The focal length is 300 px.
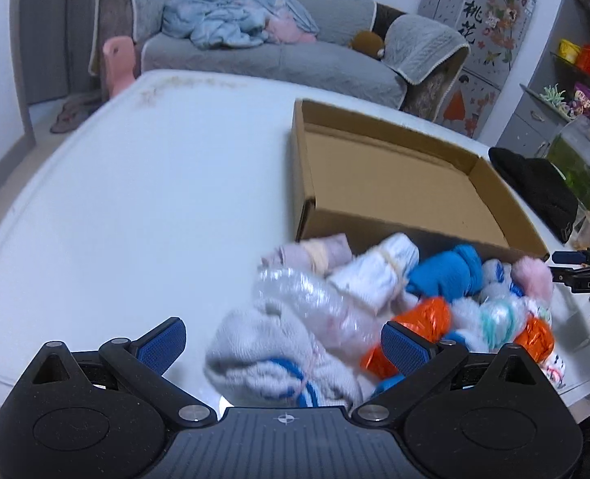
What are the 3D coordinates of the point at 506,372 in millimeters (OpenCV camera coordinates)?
(69, 42, 74)

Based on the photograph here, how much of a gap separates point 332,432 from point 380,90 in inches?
54.92

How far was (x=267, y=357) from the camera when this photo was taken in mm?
128

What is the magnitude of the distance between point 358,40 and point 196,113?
1479 mm

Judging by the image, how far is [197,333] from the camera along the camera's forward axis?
7.54 inches

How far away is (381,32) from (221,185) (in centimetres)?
172.7

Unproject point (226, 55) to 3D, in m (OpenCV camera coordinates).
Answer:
(-0.267, -0.749, 1.047)

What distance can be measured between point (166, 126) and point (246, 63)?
90.4cm

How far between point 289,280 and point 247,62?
3.842ft

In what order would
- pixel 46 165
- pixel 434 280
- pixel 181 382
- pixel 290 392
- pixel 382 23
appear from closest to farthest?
pixel 290 392 < pixel 181 382 < pixel 434 280 < pixel 46 165 < pixel 382 23

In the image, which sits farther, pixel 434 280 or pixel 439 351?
pixel 434 280

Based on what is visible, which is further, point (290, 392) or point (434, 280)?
point (434, 280)

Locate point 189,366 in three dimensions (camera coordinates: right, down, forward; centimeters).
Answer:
(-6.7, 8.1, 17.4)

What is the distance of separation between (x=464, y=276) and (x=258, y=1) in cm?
158.1

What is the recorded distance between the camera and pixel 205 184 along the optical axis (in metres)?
0.298

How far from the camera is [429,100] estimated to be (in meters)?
1.270

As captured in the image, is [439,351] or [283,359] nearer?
[439,351]

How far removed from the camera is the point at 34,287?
6.83 inches

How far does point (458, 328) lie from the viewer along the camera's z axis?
7.53 inches

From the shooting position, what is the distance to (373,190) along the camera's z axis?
0.351 m

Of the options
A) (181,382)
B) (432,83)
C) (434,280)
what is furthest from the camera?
(432,83)

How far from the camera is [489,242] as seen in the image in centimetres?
34.3

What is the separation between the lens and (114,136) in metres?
0.329
